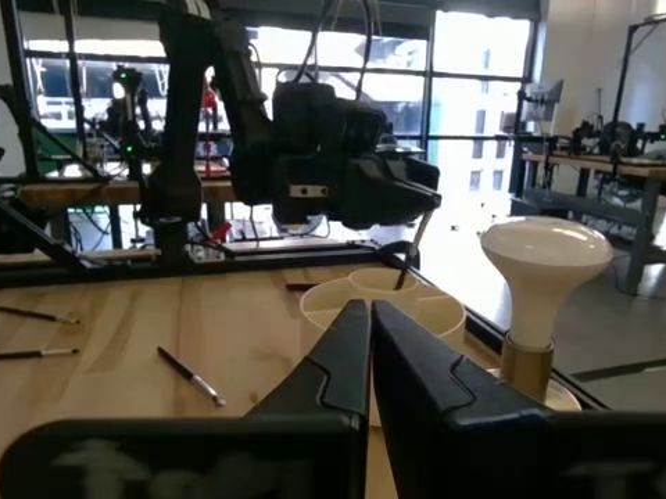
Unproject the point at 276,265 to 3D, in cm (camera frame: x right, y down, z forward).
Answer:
(-9.5, 2.7, 77.0)

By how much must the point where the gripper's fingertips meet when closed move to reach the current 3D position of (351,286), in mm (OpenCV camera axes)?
(6, 15, 289)

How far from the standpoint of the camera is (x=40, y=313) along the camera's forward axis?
576mm

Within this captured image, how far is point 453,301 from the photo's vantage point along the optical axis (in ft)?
1.370

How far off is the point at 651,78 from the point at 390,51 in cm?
236.1

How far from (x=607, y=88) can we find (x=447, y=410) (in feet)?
19.857

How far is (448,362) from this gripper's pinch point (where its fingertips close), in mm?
37

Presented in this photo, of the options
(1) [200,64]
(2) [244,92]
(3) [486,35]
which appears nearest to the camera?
(2) [244,92]

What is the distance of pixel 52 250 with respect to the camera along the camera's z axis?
669 mm

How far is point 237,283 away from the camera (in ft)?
2.284

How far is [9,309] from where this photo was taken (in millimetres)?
585

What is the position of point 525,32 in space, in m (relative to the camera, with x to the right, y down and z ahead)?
(2.131, -2.403, 4.916)

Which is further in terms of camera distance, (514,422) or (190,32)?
(190,32)

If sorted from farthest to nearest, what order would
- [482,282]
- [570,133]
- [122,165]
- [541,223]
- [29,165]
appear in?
[570,133] > [482,282] > [122,165] > [29,165] > [541,223]

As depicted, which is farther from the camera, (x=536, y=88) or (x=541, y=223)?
(x=536, y=88)

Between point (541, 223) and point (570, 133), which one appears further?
point (570, 133)

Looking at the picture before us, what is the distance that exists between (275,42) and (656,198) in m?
3.434

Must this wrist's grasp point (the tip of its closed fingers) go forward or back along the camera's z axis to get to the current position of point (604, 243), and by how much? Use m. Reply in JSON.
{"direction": "forward", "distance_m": 0.212}

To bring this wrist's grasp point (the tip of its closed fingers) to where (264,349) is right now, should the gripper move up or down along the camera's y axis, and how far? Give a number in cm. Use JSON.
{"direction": "down", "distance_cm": 9.5}

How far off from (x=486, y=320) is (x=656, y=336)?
92.58 inches

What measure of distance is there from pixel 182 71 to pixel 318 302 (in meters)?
0.382

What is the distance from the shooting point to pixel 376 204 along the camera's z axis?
377 mm

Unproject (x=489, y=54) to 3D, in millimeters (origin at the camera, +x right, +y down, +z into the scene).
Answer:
(1718, -2141, 4894)

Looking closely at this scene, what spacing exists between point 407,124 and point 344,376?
5.095 m

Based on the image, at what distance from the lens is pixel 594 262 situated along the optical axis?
0.995 feet

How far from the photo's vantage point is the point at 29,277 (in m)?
0.670

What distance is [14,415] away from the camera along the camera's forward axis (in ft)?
1.270
